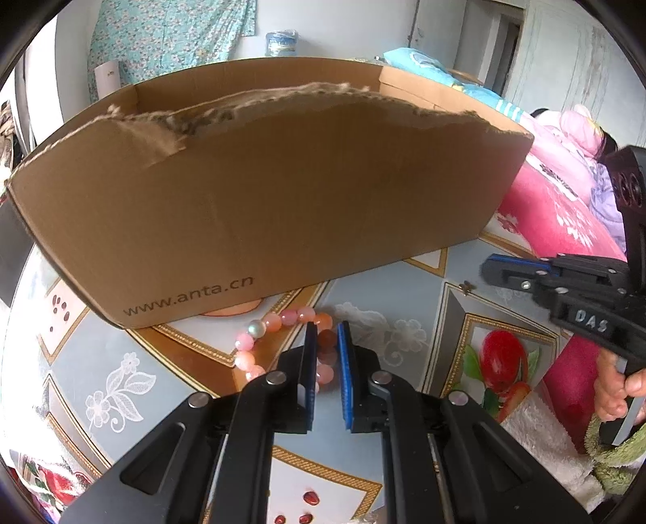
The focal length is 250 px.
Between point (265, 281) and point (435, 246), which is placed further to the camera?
point (435, 246)

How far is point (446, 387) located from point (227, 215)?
0.458 feet

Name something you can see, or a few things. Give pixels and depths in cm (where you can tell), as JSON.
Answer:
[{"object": "pink bead bracelet", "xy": [258, 343]}, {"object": "desk", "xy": [363, 298], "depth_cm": 15.0}, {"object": "torn cardboard box", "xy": [258, 193], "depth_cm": 8.4}]

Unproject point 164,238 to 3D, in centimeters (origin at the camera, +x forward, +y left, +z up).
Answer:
(8.1, 6.1, 1.3)

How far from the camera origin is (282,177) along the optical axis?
0.272ft

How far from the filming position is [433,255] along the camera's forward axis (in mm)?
181

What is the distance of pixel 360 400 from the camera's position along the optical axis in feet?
0.236

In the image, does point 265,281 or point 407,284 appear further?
point 407,284

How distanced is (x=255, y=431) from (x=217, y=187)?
7.7 centimetres

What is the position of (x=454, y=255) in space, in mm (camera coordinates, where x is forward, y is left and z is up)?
(184, -107, 13)

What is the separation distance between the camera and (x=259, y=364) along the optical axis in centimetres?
11.8

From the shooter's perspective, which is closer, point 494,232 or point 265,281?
point 265,281

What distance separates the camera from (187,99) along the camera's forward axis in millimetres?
186

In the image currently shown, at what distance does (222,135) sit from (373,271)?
12.8 centimetres

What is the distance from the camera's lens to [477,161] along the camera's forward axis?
0.113 meters

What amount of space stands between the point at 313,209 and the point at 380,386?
7.3 centimetres

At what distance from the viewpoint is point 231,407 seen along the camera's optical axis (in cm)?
7.3

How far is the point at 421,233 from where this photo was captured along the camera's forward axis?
0.153m
